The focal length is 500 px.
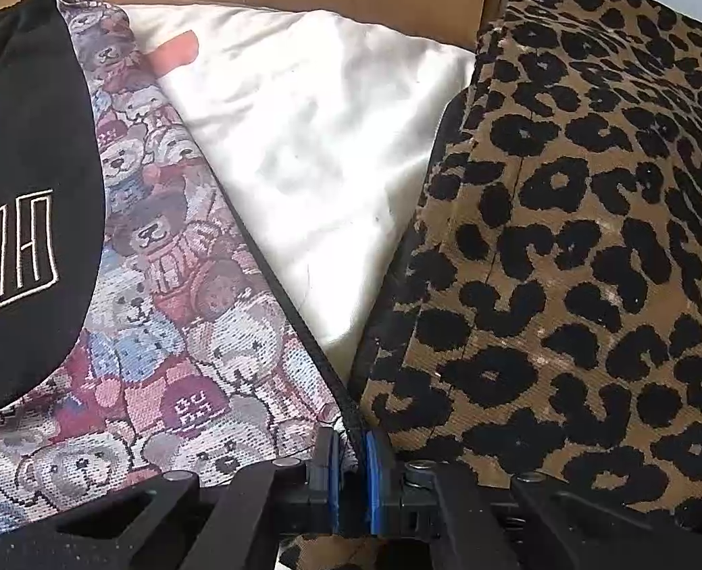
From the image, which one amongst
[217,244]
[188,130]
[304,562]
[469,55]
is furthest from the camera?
[469,55]

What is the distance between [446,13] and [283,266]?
0.818ft

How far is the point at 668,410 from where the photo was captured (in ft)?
0.460

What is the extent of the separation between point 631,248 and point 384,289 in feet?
0.323

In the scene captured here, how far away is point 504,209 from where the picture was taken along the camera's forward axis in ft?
0.540

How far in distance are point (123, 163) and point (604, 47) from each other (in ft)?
0.868

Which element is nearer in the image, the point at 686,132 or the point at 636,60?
the point at 686,132

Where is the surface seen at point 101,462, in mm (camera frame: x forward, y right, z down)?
(158, -91, 63)

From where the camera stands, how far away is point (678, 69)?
239 millimetres

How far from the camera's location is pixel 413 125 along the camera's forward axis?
10.91 inches

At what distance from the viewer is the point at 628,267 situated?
15.3 centimetres

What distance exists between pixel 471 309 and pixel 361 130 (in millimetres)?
153

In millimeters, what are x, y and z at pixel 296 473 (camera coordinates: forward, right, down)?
(97, -11, 38)

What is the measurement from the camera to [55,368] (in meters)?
0.181

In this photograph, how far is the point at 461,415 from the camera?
0.523 feet

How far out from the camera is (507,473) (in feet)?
0.489

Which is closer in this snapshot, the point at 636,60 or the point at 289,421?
the point at 289,421

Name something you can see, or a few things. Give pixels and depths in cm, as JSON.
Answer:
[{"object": "leopard-print garment", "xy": [618, 281], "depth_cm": 15.2}, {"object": "bear-print cloth", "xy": [172, 335], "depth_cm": 18.6}]
